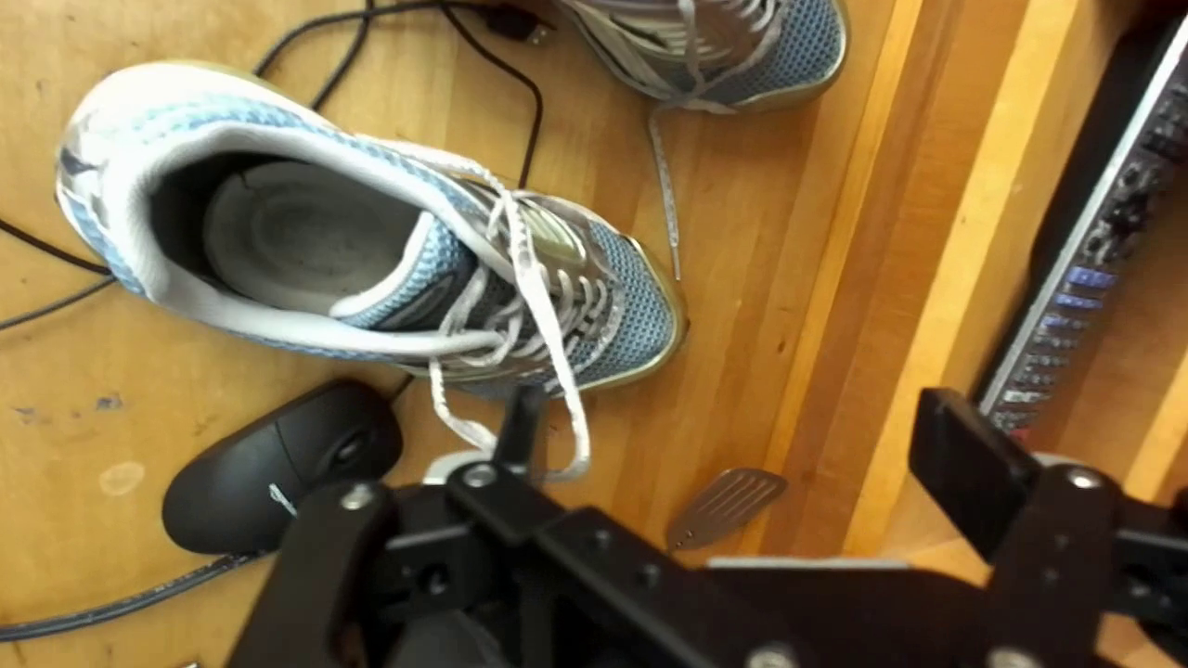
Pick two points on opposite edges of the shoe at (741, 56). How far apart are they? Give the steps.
True size ≈ 12.3 cm
Edge pixels: (598, 56), (845, 56)
Apparent size = 845 - 598 = 247 px
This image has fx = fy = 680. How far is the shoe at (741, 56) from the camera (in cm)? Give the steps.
Distance from the camera = focal length * true size / apparent size = 680 * 12.3 / 247 = 33.9 cm
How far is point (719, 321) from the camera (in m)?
0.440
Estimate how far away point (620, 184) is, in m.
0.367
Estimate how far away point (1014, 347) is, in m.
0.289
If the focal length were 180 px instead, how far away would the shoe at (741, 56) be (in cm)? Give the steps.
Distance from the camera = focal length * true size / apparent size = 180 * 12.3 / 247 = 9.0 cm
